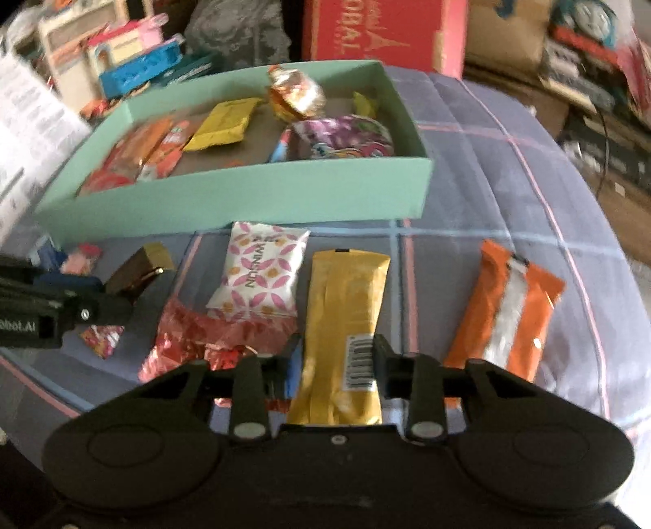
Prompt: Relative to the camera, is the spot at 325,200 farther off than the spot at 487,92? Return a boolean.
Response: False

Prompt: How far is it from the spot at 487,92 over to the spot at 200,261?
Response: 53.5 centimeters.

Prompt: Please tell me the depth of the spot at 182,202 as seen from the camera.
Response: 20.5 centimeters.

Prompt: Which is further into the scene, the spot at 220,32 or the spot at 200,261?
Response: The spot at 220,32.

